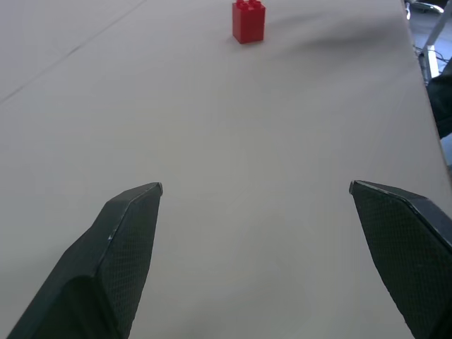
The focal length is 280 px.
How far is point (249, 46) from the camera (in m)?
0.333
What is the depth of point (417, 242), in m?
0.067
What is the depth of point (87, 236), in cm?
6.3
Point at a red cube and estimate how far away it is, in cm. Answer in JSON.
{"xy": [248, 20], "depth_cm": 31.6}
